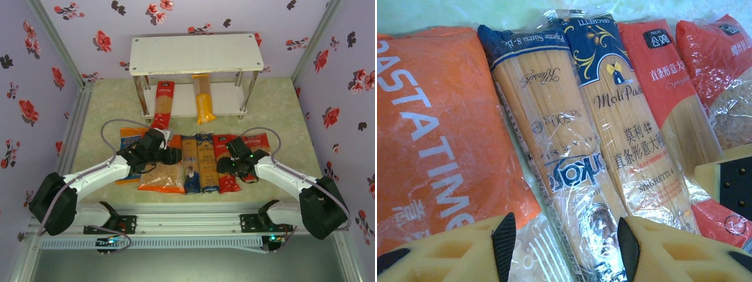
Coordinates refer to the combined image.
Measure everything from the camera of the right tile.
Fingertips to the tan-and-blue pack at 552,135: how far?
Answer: About 9.2 cm
